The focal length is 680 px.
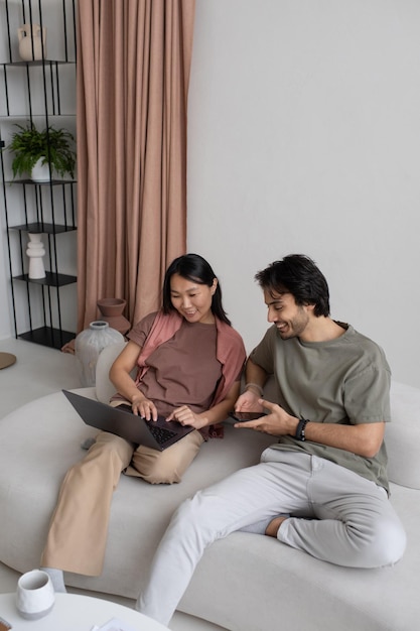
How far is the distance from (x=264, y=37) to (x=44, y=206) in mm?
1801

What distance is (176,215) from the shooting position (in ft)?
11.3

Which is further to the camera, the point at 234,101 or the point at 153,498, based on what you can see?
the point at 234,101

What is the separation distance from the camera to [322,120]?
2.93 meters

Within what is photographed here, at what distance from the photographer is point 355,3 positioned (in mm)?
2734

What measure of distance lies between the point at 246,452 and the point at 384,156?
1.43 meters

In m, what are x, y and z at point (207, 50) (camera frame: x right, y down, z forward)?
(-0.01, -1.24, 3.19)

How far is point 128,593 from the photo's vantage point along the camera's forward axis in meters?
1.81

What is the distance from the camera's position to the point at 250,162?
319 centimetres

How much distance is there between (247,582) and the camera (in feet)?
5.46

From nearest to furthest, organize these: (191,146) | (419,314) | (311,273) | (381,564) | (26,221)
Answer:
(381,564)
(311,273)
(419,314)
(191,146)
(26,221)

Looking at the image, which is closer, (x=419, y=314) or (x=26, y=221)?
(x=419, y=314)

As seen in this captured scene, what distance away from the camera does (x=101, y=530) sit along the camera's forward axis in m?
1.75

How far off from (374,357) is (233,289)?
1.68 meters

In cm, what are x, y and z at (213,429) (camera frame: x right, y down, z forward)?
(1, 37, 218)

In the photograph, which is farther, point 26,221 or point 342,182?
point 26,221

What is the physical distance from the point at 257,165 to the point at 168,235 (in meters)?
0.59

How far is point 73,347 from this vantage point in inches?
155

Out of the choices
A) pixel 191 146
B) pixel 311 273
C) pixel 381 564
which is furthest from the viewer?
pixel 191 146

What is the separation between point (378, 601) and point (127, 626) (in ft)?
1.84

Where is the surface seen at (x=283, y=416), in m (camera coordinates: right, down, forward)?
(0.20, 0.27, 1.83)

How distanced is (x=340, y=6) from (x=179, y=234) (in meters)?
1.29

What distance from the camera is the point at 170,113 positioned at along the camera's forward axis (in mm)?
3277
